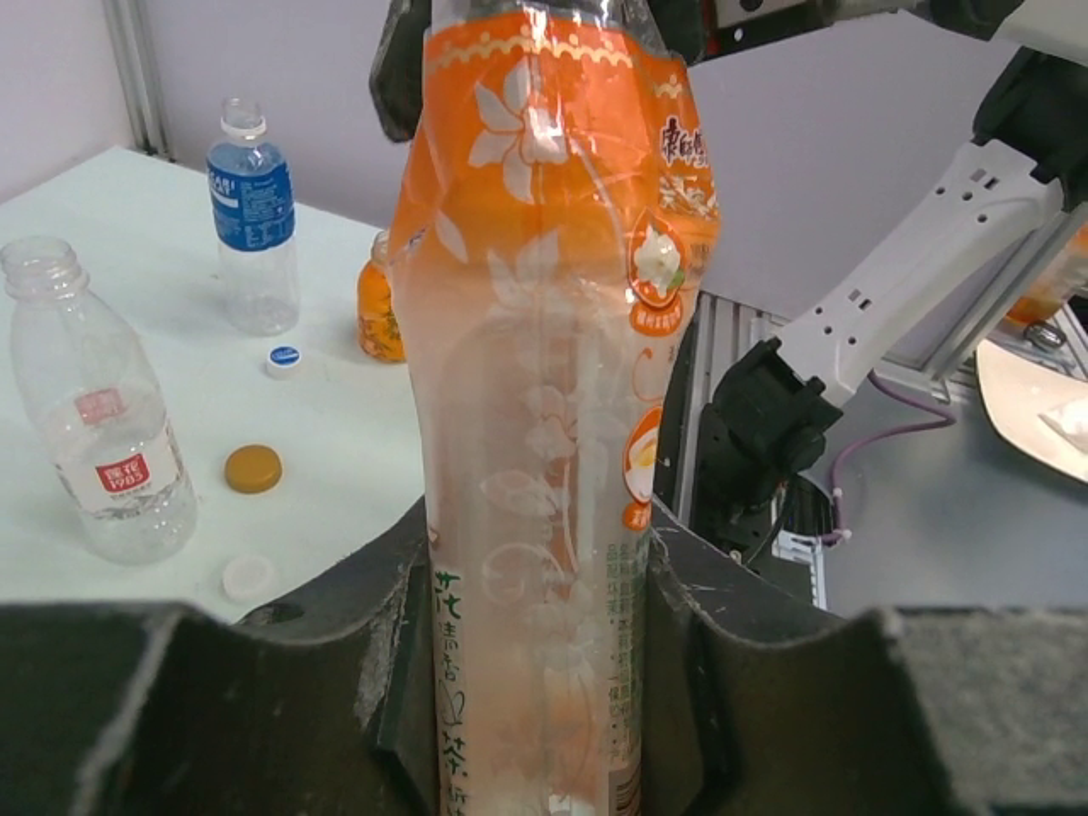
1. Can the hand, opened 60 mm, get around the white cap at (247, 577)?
Yes
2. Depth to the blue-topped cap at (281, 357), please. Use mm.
582 mm
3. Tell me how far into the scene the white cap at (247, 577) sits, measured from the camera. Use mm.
443 mm
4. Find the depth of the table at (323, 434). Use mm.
550 mm
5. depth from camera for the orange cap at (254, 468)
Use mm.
500 mm
